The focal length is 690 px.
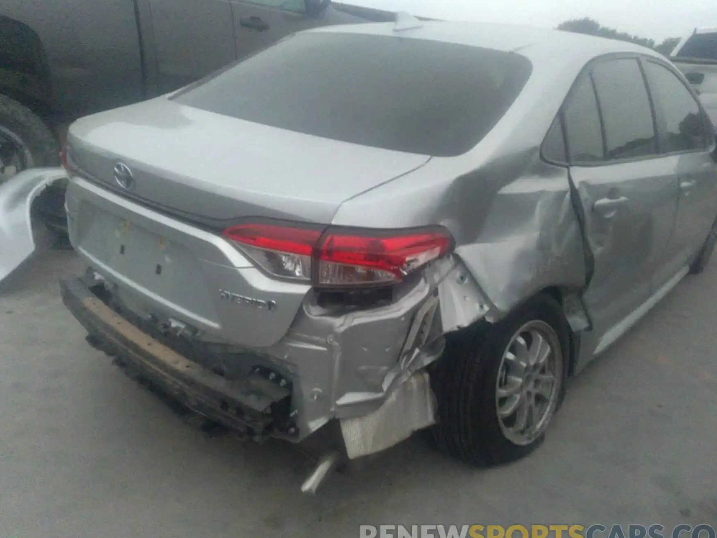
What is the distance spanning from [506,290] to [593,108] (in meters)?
1.09

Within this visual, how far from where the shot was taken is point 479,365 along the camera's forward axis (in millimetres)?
2408

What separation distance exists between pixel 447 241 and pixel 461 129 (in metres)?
0.51

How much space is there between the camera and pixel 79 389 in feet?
10.3

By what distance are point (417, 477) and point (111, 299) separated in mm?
1371

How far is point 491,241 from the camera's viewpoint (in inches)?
89.0

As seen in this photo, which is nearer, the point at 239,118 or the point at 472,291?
the point at 472,291

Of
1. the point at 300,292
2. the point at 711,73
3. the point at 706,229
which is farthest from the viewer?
the point at 711,73

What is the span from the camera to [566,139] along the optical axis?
8.76 feet

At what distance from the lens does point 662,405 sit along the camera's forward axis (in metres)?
3.36

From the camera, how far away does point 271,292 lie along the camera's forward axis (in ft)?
6.41

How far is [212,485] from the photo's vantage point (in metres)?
2.60

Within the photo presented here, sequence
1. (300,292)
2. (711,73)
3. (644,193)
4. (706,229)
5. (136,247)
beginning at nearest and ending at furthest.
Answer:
1. (300,292)
2. (136,247)
3. (644,193)
4. (706,229)
5. (711,73)

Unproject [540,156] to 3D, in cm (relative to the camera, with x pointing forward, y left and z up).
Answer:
(251, -67, 41)

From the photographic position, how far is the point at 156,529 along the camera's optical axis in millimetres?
2376

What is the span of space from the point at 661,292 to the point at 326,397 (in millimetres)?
2687

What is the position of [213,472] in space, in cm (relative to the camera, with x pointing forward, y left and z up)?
(267, 56, -79)

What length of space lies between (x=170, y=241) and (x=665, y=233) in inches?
100.0

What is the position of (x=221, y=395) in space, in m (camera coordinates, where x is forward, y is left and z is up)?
(2.11, 0.42, -0.39)

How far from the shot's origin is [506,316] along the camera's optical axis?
2.44 metres

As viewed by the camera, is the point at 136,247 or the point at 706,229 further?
the point at 706,229

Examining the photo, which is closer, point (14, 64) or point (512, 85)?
point (512, 85)

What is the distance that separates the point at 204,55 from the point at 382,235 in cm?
371
